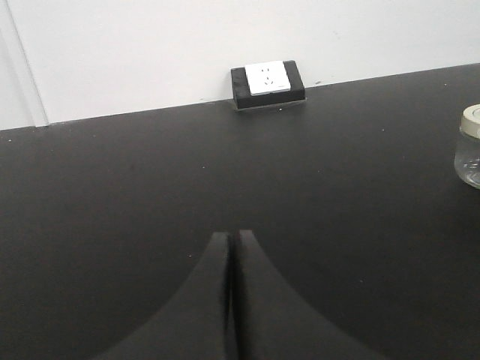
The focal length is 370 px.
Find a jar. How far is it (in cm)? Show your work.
Pixel: (469, 146)
Edges: (466, 107), (466, 183)
Apparent span = 183 - 107 = 76 px
True span ≈ 8.6 cm
Distance = focal length * true span / apparent span = 370 * 8.6 / 76 = 41.9 cm
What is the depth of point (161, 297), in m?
0.321
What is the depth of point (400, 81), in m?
0.835
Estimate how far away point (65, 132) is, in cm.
76.5
